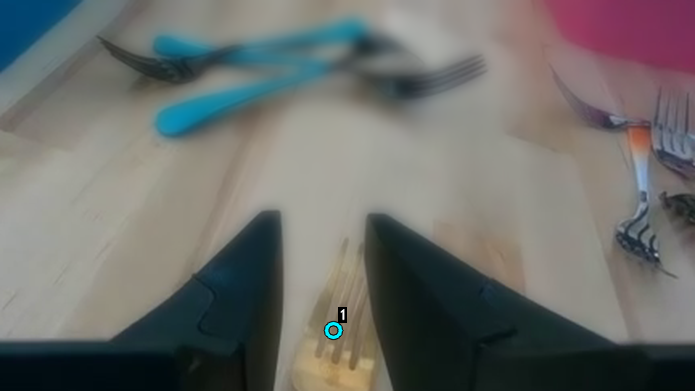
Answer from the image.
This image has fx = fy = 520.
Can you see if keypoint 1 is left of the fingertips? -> nope
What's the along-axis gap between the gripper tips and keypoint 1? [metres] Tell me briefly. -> Close to 0.067 m.
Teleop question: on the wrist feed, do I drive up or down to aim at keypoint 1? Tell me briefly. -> Down, in its own frame.
